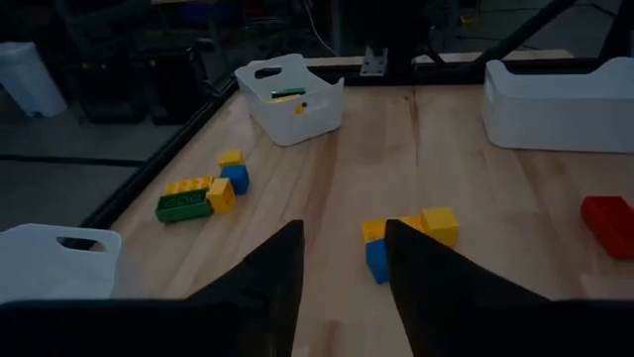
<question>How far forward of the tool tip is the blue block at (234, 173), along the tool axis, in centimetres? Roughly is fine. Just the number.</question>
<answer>31</answer>
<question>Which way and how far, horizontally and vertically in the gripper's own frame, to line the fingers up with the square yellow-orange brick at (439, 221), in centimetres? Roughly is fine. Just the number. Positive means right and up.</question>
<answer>[11, -9]</answer>
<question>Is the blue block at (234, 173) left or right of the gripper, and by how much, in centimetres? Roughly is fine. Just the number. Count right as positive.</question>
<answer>-12</answer>
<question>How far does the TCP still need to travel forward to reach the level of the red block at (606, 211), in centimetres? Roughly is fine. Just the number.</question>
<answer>19</answer>
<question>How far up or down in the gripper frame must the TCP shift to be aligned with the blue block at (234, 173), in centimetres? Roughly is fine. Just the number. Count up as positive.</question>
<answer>-8</answer>
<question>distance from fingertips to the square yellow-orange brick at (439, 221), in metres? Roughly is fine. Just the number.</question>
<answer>0.24</answer>
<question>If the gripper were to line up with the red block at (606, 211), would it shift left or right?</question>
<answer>right</answer>
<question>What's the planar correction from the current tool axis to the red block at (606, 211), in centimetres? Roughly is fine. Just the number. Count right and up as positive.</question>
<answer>[28, -8]</answer>
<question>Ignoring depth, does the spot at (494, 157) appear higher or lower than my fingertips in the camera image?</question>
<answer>higher</answer>
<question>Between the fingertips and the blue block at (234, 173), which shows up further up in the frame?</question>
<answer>the blue block at (234, 173)</answer>
